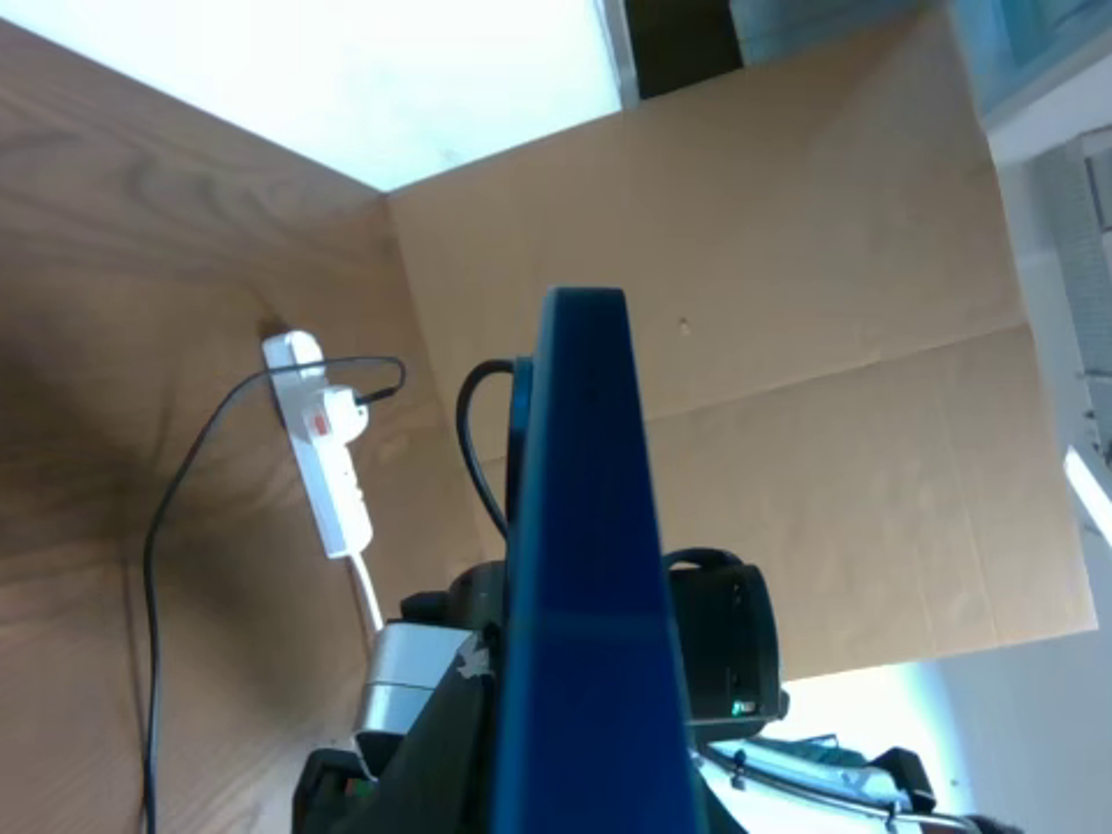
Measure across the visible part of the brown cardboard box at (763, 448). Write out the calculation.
Real size ≈ 79.5 cm
Edge pixels: (665, 98), (826, 671)
Apparent size = √((826 − 665)² + (671 − 98)²) = 595 px
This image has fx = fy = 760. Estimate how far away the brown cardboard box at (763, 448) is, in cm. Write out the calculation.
Depth = focal length × real size / apparent size = 760 × 79.5 / 595 = 101.5 cm
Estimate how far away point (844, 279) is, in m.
0.963
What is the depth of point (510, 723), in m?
0.060
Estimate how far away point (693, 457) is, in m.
1.026
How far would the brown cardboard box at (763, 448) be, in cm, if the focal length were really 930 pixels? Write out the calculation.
Depth = focal length × real size / apparent size = 930 × 79.5 / 595 = 124.3 cm
